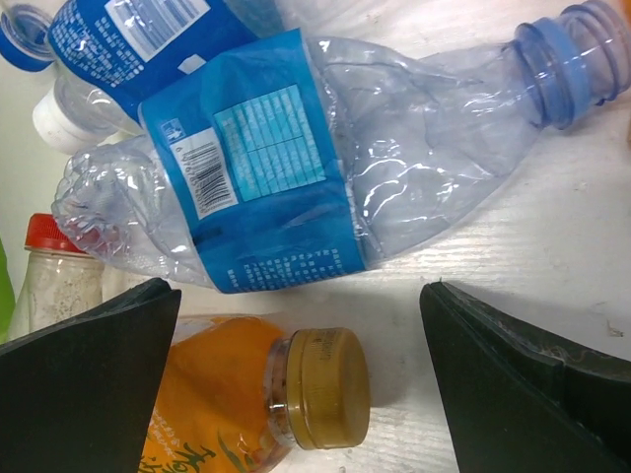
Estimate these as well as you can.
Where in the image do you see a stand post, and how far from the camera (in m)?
Not in view

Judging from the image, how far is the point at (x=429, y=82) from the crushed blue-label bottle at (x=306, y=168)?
Approx. 0.050 m

